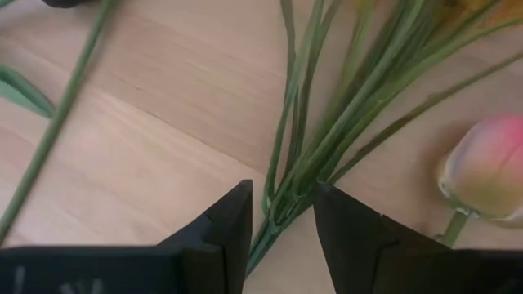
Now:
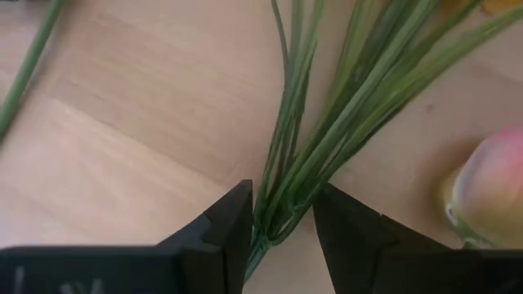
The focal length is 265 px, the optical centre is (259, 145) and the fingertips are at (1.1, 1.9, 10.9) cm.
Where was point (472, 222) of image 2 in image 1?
[461, 194]
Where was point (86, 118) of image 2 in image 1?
[129, 107]
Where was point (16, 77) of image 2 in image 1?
[72, 73]
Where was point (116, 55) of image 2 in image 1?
[153, 52]
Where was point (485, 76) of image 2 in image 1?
[480, 68]
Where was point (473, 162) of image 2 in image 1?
[464, 143]
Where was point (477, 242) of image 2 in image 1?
[465, 210]
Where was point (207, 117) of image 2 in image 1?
[231, 105]
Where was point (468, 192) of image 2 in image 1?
[458, 168]
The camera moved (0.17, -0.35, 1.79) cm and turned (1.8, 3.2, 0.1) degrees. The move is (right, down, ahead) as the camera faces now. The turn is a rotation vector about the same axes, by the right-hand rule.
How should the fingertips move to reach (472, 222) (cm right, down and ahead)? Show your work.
In image 1: (461, 194)
Lens distortion: small
Without the rotation = (461, 194) rotated by (-1.8, -3.2, -0.1) degrees = (440, 200)
Parallax in x = 440 - 472 = -32 px
Pixels from centre = 440 - 259 = 181 px
Depth = (focal length * move right - pixels from centre * move ahead) / parallax = (265 * 0.17 - 181 * 1.79) / (-32) = (45.05 - 323.99) / (-32) = -278.94 / (-32) = 8.7 cm
Right of the camera = (x - centre x) * depth / focal length = (472 - 259) * 8.7 / 265 = 7.0 cm
Down from the camera = (y - centre y) * depth / focal length = (222 - 145) * 8.7 / 265 = 2.5 cm
Offset = (right, down, depth) - fingertips = (7.0, 2.5, 8.7) - (1.1, 1.9, 10.9) = (5.9, 0.6, -2.2) cm
Between the fingers? no
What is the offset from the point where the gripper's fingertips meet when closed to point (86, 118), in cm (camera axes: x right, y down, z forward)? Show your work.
In image 1: (129, 107)
Lens distortion: small
Without the rotation = (129, 107) rotated by (-1.8, -3.2, -0.1) degrees = (111, 115)
Parallax in x = 111 - 86 = 25 px
Pixels from centre = 111 - 259 = -148 px
Depth = (focal length * move right - pixels from centre * move ahead) / parallax = (265 * 0.17 - (-148) * 1.79) / 25 = (45.05 - (-264.92)) / 25 = 309.97 / 25 = 12.4 cm
Right of the camera = (x - centre x) * depth / focal length = (86 - 259) * 12.4 / 265 = -8.1 cm
Down from the camera = (y - centre y) * depth / focal length = (118 - 145) * 12.4 / 265 = -1.3 cm
Offset = (right, down, depth) - fingertips = (-8.1, -1.3, 12.4) - (1.1, 1.9, 10.9) = (-9.2, -3.2, 1.5) cm
Between the fingers? no
